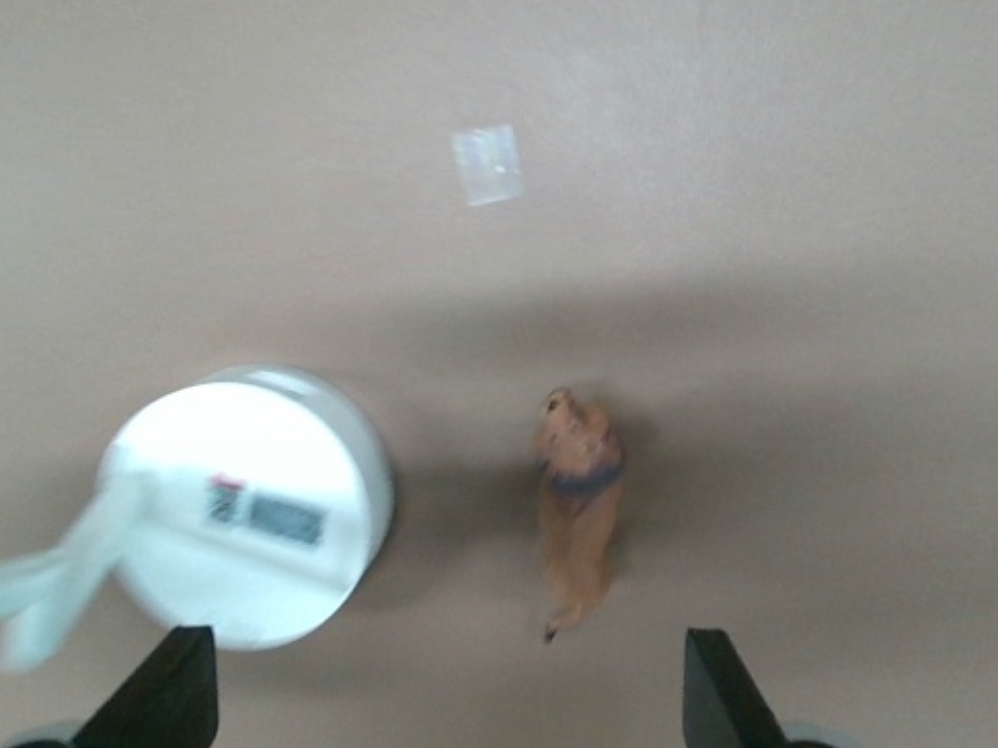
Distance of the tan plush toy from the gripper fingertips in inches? ~4.5 inches
